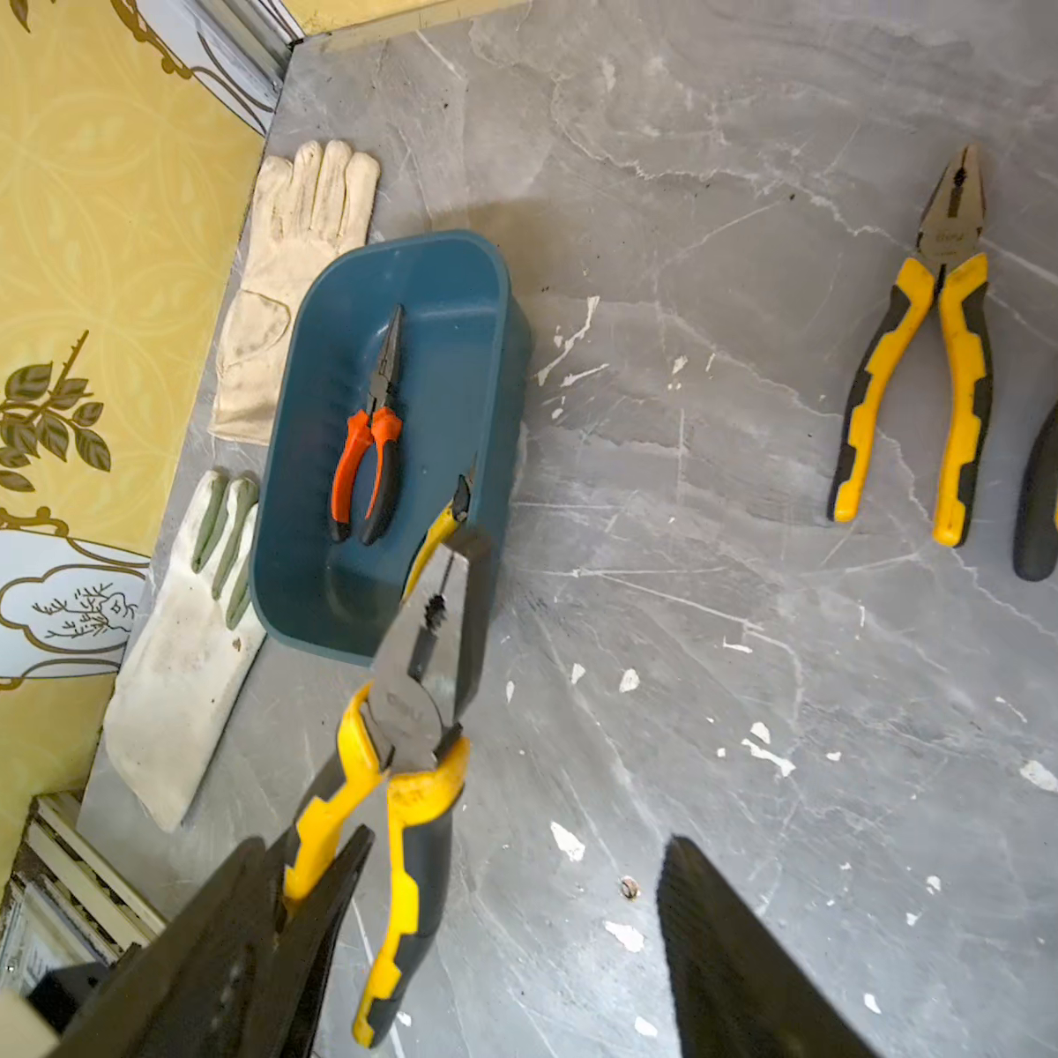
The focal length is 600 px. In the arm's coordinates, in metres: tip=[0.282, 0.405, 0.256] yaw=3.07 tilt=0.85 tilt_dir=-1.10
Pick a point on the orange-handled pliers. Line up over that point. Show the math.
Orange-handled pliers: pixel (373, 428)
Where the gripper would land: (699, 748)
Offset right in the picture ≈ -0.187 m
Offset up in the picture ≈ 0.185 m
Picture right, in the arm's axes = (cos(yaw), sin(yaw)) = (cos(3.07), sin(3.07)) = (-0.997, 0.072)
Picture up, in the arm's axes = (-sin(yaw), cos(yaw)) = (-0.072, -0.997)
Move = offset right × picture right + offset up × picture up = -0.187 × (-0.997, 0.072) + 0.185 × (-0.072, -0.997) = (0.173, -0.198) m
New position = tip + move = (0.282, 0.405) + (0.173, -0.198) = (0.455, 0.207) m
Distance to move = √(0.173² + (-0.198)²) = 0.263 m
Lined up before the move (within 0.02 m)? 0.263 ≥ 0.02, so no
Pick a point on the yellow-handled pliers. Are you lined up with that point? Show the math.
Yellow-handled pliers: pixel (942, 273)
Where the gripper would land: (699, 748)
Offset right in the picture ≈ 0.123 m
Offset up in the picture ≈ 0.202 m
Picture right, in the arm's axes = (cos(yaw), sin(yaw)) = (cos(3.07), sin(3.07)) = (-0.997, 0.072)
Picture up, in the arm's axes = (-sin(yaw), cos(yaw)) = (-0.072, -0.997)
Move = offset right × picture right + offset up × picture up = 0.123 × (-0.997, 0.072) + 0.202 × (-0.072, -0.997) = (-0.137, -0.193) m
New position = tip + move = (0.282, 0.405) + (-0.137, -0.193) = (0.145, 0.212) m
Distance to move = √((-0.137)² + (-0.193)²) = 0.237 m
Lined up (within 0.02 m)? 0.237 ≥ 0.02, so no
